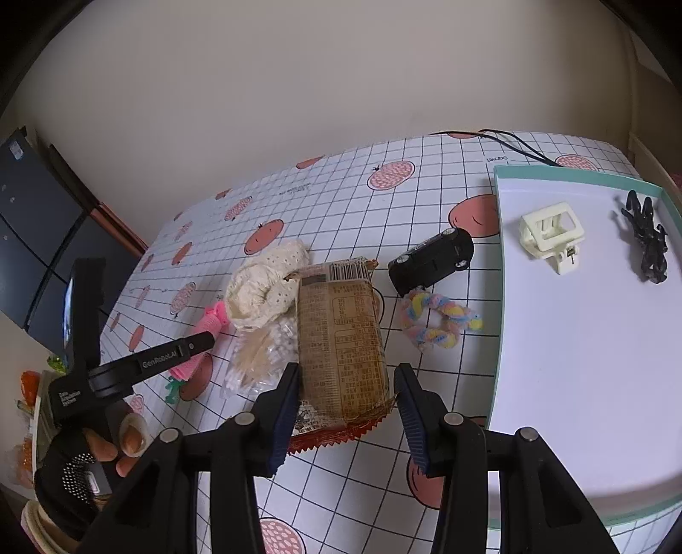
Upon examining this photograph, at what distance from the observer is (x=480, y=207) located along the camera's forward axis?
0.743ft

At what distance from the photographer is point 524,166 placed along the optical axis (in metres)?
0.19

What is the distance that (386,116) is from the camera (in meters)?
0.39

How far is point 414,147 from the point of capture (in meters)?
0.33

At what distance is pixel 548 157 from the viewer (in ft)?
0.72

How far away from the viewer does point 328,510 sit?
0.14 meters

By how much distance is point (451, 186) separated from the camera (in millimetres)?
259

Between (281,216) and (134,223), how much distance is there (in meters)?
1.48

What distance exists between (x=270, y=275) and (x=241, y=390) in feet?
0.36

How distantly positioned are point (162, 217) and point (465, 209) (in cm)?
125.9

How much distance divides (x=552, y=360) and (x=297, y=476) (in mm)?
199

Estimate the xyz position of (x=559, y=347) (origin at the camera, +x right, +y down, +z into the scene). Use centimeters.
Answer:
(14.4, 3.2, 13.2)

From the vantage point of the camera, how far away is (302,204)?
36.5 centimetres

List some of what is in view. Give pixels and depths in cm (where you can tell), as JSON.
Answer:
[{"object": "brown snack packet", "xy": [341, 341], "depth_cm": 11.3}, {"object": "black glove", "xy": [85, 460]}, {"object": "black toy car", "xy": [431, 260], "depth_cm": 18.9}, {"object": "crumpled cream lace cloth", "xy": [264, 286]}, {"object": "pastel twisted hair tie", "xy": [435, 320]}]

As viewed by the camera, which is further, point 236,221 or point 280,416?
point 236,221

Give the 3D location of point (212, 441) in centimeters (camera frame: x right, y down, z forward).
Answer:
(-4.3, 4.5, 6.8)
